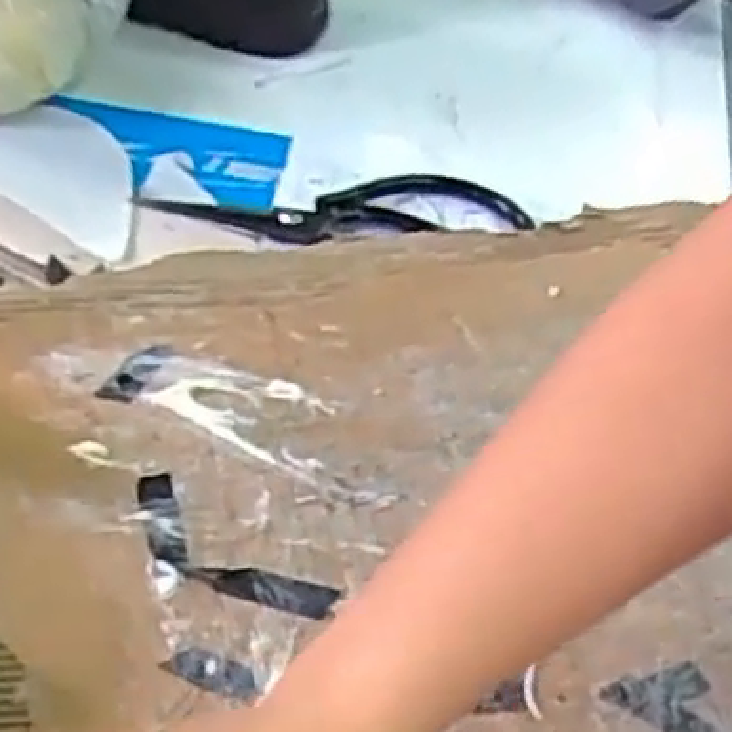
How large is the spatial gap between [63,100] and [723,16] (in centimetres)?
38.4

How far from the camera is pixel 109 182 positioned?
602 millimetres

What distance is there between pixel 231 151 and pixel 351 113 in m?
0.07

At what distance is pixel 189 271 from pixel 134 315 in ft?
0.13

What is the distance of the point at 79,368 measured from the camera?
50.7 centimetres

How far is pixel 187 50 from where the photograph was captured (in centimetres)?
69.0

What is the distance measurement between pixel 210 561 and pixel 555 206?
14.75 inches

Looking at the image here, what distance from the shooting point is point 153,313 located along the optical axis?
53.2 centimetres

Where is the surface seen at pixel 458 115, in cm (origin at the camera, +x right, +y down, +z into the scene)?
(4.9, -13.3, 68.3)

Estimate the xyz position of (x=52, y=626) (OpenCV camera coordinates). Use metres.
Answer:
(-0.114, 0.094, 0.424)

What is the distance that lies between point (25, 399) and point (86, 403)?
0.03m

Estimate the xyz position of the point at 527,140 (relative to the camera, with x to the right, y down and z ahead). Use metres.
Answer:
(0.091, -0.126, 0.717)

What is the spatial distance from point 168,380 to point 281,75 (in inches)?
9.72

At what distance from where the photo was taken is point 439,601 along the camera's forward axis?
0.31 meters

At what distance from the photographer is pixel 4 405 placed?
1.620 feet

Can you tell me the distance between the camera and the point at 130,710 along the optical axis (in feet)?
1.33

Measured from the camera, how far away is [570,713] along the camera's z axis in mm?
424

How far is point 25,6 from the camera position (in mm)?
609
